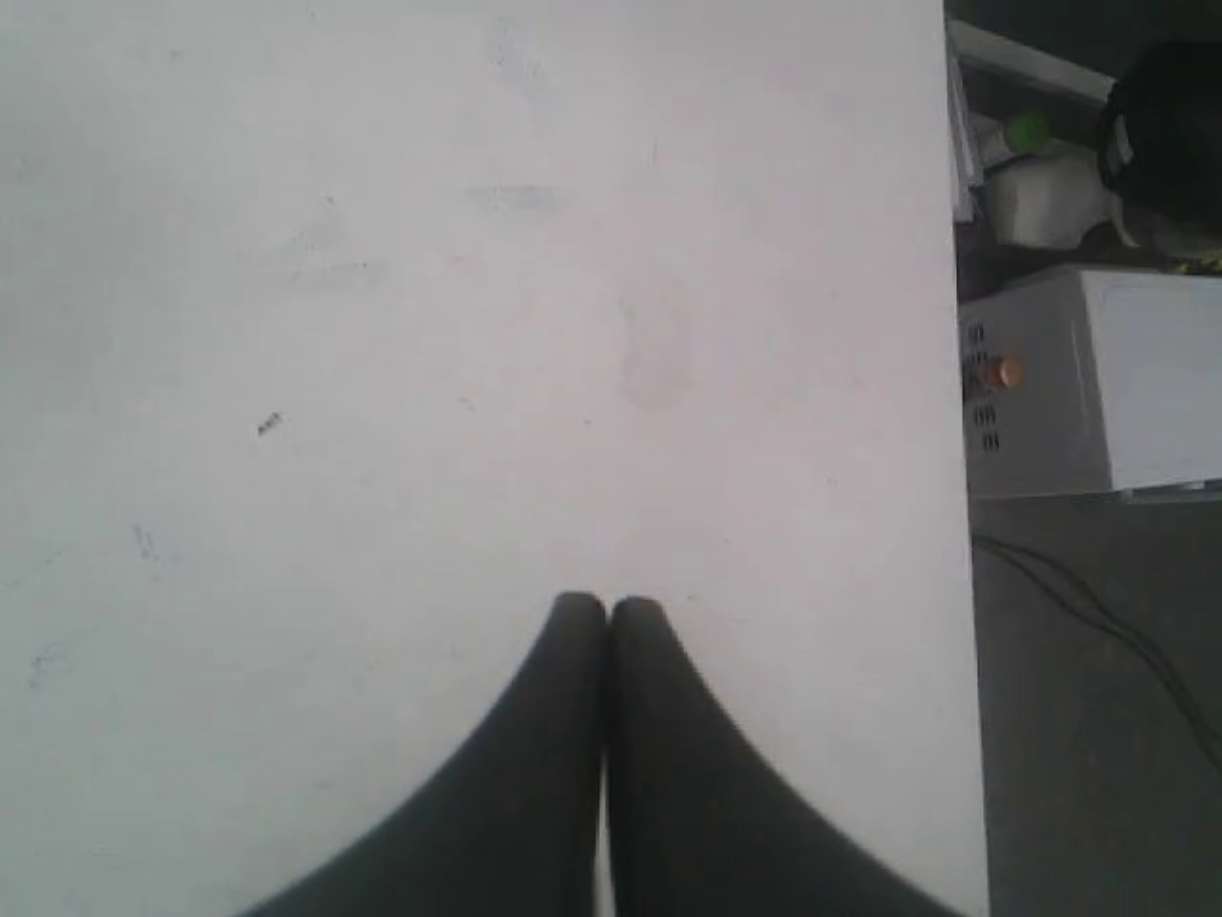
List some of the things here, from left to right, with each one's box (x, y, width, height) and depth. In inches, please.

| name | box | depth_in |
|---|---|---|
| white metal box | [960, 269, 262, 230] | 50.8 |
| white plastic bottle | [978, 111, 74, 57] | 57.7 |
| black bag | [1098, 42, 124, 191] | 49.6 |

